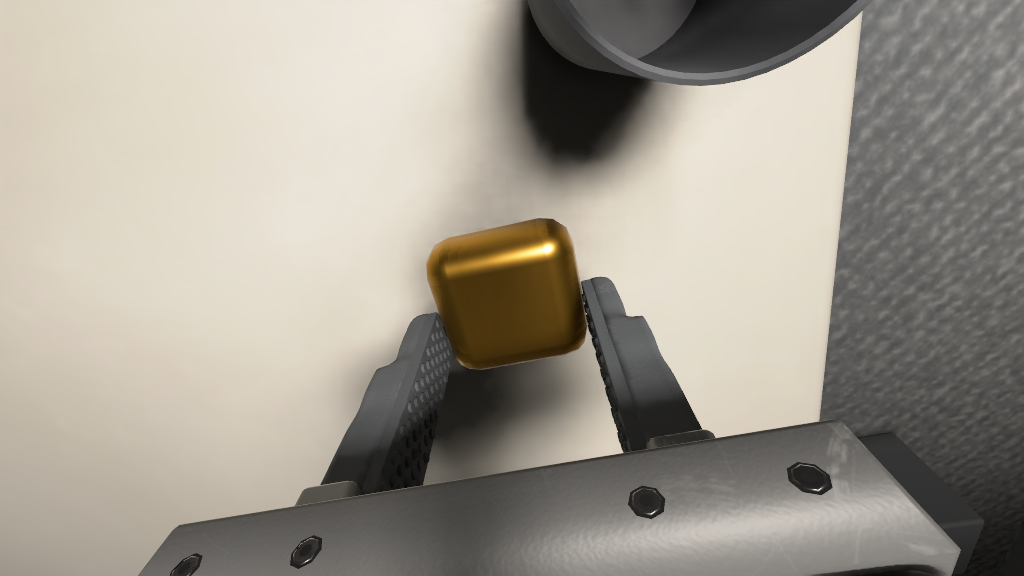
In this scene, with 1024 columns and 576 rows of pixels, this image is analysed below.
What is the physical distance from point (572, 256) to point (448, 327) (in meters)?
0.050

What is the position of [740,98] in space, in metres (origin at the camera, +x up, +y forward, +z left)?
(0.074, 0.163, -0.089)

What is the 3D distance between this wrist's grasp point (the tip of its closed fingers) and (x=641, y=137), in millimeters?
91

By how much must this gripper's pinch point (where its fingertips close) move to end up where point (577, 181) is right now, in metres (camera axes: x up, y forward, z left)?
(0.057, 0.025, -0.027)

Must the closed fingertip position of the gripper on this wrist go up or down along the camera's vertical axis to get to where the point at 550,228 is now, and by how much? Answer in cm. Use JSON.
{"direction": "up", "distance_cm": 3.1}

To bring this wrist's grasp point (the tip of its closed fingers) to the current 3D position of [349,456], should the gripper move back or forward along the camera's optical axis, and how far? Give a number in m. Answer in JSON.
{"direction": "back", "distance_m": 0.058}

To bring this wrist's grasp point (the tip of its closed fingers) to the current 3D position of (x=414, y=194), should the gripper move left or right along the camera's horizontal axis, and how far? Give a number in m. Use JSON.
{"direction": "left", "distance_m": 0.043}

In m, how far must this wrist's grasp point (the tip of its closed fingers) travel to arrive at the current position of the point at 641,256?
0.076

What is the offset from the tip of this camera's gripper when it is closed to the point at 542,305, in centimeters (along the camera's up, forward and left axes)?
(0.6, -1.3, -0.9)

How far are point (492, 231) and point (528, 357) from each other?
0.047 m

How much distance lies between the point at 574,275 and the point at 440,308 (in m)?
0.047

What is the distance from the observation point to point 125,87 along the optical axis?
0.541 feet

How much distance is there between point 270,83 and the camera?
0.164m

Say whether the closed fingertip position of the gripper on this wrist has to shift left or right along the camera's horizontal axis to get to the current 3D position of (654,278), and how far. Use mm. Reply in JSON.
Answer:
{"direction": "right", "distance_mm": 67}

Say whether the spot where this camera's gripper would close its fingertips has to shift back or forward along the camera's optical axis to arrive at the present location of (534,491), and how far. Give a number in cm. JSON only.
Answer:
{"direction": "back", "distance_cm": 9.2}

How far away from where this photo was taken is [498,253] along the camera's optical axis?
0.441 ft

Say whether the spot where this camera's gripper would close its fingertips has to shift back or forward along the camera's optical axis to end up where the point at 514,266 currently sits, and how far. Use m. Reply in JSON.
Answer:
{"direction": "back", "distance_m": 0.020}

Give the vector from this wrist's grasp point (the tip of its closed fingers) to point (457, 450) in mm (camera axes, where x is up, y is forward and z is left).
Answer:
(-86, 99, 34)

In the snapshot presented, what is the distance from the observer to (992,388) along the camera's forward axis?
1.152 m

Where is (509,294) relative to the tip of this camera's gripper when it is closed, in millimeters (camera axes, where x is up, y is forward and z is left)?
(9, -15, 2)
